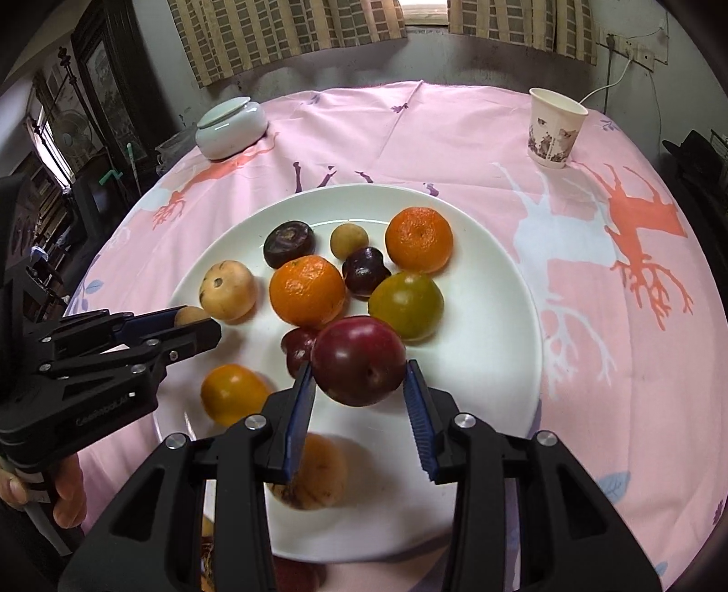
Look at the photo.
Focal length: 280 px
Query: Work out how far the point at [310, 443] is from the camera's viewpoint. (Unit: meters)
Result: I'd estimate 0.115 meters.
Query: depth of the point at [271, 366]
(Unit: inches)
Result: Maybe 6.9 inches.
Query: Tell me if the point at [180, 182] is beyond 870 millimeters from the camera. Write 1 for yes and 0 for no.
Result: 0
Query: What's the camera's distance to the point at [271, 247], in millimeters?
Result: Its depth is about 206 millimeters.
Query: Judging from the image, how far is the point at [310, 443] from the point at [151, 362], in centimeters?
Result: Best guess: 8.1 centimeters.
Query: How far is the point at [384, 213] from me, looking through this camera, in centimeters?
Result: It's roughly 21.2 centimeters from the lens.
